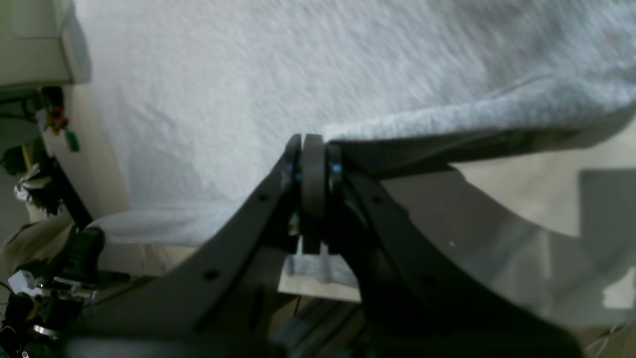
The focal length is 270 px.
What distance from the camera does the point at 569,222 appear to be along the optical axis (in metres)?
0.115

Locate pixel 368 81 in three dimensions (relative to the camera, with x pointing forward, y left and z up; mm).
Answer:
(165, -30, 59)

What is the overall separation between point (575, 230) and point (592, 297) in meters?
0.039

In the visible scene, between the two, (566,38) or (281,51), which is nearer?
(566,38)

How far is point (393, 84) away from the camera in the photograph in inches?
6.17

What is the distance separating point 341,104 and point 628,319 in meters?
0.179

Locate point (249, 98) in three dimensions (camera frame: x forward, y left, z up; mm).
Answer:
(233, 59, 69)

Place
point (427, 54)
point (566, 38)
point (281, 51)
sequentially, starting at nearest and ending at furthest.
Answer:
point (566, 38) < point (427, 54) < point (281, 51)

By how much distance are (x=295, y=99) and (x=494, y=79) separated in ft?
0.413

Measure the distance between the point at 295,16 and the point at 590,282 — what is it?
22.1cm

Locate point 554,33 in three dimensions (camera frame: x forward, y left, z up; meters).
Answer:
(0.105, -0.092, 0.057)

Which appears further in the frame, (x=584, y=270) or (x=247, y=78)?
(x=247, y=78)

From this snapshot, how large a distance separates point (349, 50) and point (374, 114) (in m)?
0.042

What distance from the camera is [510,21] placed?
0.119 m

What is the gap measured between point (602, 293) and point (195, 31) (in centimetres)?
34.0

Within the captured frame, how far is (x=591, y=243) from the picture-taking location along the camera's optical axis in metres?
0.117

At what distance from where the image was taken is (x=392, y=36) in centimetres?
15.0

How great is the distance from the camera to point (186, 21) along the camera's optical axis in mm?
262

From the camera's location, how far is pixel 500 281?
0.447 ft

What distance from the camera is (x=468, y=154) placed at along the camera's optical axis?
0.129 m

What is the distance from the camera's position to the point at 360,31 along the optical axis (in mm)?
160

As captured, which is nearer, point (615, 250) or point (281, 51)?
point (615, 250)

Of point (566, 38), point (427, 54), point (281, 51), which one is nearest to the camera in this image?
point (566, 38)
